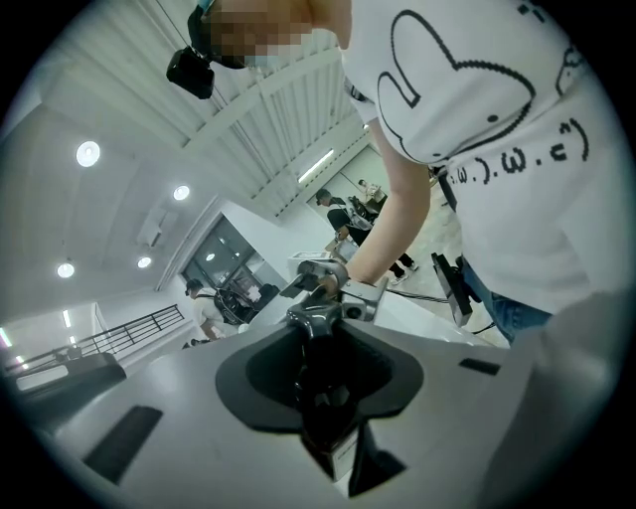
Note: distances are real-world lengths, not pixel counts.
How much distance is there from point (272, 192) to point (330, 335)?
3681 millimetres

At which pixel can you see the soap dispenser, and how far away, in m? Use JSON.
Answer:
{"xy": [323, 383], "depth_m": 0.091}

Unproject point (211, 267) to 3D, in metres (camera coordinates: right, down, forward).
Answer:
(-3.809, 0.661, 4.809)

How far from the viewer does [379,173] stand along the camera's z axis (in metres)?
4.813

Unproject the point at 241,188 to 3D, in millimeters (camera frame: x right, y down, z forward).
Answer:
(-1292, -1083, 2372)

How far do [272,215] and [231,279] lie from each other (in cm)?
279.8

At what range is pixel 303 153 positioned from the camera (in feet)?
9.714

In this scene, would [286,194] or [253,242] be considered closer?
[286,194]

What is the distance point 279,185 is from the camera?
3.307 metres

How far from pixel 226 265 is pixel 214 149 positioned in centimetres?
435.1

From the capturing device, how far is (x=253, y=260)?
195.12 inches

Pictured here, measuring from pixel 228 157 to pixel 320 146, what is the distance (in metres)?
2.340

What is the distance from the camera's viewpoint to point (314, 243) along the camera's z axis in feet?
16.015

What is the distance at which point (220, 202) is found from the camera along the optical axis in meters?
4.589

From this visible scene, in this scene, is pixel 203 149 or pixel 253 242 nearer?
pixel 203 149

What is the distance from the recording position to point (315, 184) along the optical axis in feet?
15.896

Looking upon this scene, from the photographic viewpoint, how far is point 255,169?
7.629 ft

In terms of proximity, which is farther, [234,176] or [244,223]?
[244,223]
